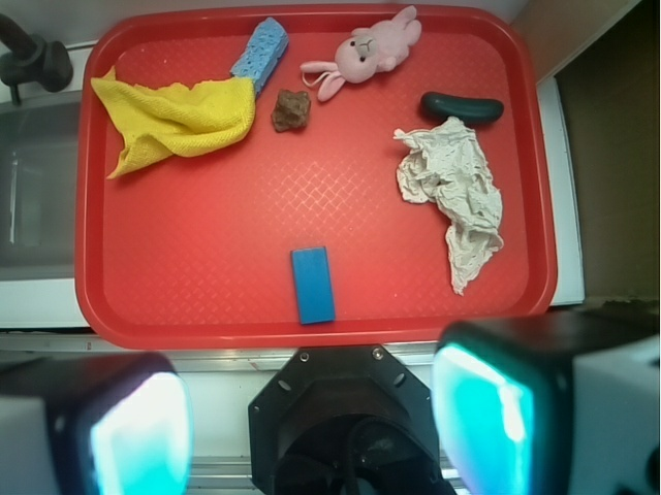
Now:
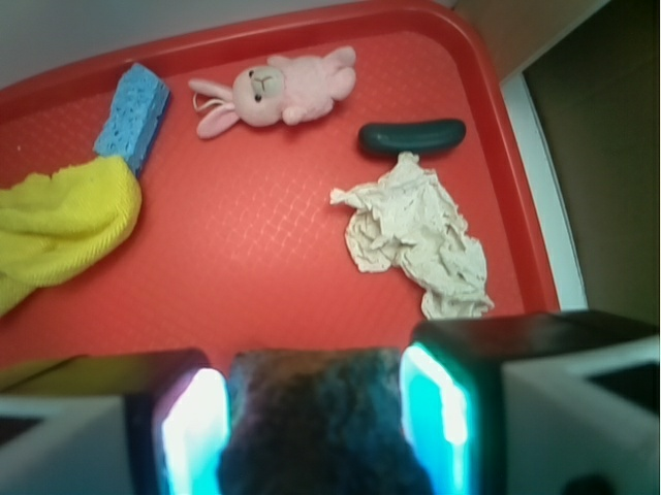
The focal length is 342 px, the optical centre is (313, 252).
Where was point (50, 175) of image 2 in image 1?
[188, 86]
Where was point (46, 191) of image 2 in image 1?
[186, 96]
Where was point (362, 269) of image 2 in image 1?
[404, 198]
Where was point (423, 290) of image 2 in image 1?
[449, 222]
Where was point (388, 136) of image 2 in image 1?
[444, 102]
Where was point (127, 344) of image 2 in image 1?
[218, 217]
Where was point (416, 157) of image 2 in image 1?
[461, 122]
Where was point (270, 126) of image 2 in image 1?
[356, 82]
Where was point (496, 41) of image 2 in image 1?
[537, 51]
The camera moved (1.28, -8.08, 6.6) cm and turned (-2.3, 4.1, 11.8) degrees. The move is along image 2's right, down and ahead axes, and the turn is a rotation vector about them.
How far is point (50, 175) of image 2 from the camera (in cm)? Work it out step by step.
Same point in image 1: (188, 86)
Lens distortion: too large to triangulate
Depth ≈ 21.3 cm
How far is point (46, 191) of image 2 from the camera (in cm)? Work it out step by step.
Same point in image 1: (186, 96)
Lens distortion: too large to triangulate
Depth ≈ 20.5 cm
